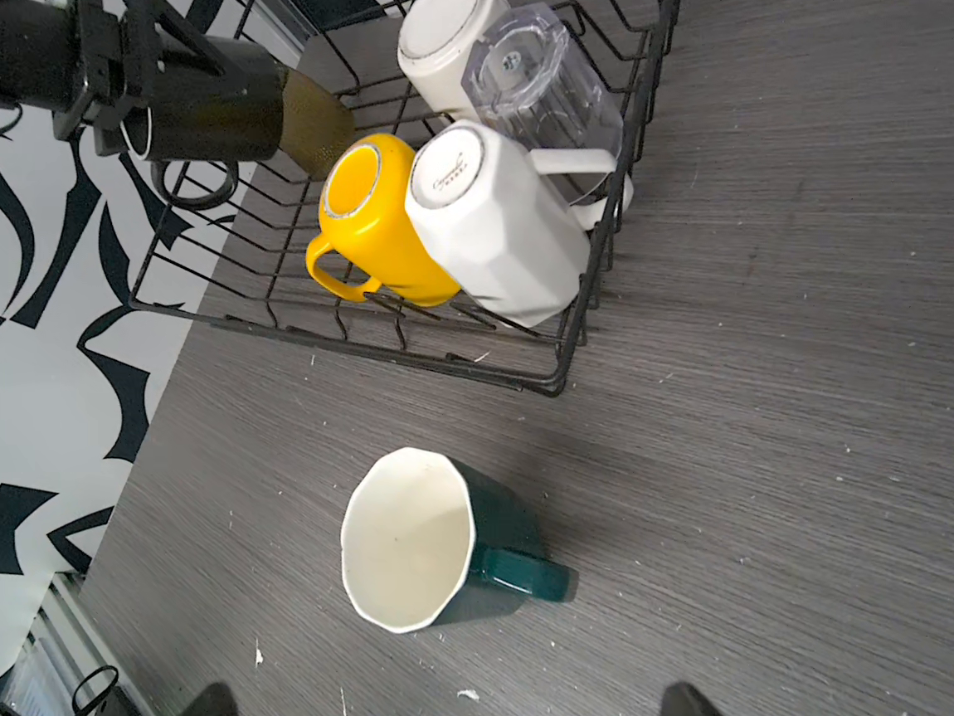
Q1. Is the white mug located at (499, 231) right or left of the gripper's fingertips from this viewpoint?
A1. right

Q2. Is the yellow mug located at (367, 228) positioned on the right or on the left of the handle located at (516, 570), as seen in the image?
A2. left

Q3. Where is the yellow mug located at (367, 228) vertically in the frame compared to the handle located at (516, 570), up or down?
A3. up

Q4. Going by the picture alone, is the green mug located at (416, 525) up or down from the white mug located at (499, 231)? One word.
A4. down

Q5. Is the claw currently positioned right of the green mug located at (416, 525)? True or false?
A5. true

